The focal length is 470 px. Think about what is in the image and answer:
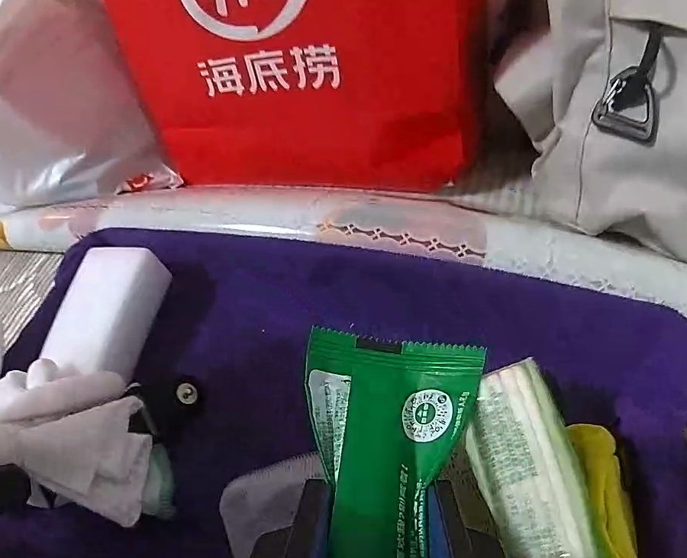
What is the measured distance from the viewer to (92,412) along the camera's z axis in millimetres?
151

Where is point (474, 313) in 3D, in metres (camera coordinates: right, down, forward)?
(0.057, 0.014, 0.201)

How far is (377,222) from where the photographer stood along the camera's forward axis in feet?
0.759

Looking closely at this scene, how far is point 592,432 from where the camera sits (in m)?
0.142

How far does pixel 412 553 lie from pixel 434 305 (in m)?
0.124

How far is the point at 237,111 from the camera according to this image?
0.292m

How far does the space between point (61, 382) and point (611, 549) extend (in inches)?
8.81

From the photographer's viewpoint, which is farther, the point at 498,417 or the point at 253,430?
the point at 253,430

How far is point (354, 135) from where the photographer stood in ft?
0.909

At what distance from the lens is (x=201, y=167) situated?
0.343 meters

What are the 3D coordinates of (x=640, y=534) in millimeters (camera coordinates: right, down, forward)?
(101, 82, 118)

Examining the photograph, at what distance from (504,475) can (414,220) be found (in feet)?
0.476

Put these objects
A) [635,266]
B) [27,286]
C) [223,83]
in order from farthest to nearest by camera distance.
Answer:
[27,286] → [223,83] → [635,266]

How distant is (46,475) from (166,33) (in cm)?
26.0

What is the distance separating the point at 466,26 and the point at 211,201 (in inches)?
6.82

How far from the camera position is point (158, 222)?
26.8 centimetres

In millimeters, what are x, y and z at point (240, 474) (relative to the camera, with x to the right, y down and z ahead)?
(-45, 81, 183)

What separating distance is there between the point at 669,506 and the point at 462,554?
0.322 feet

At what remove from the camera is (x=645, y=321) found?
16.8cm

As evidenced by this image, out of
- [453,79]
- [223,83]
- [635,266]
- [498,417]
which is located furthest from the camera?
[223,83]

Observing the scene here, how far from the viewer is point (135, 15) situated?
25.4 centimetres

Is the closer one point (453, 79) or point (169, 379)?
point (169, 379)

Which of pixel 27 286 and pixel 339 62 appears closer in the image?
pixel 339 62
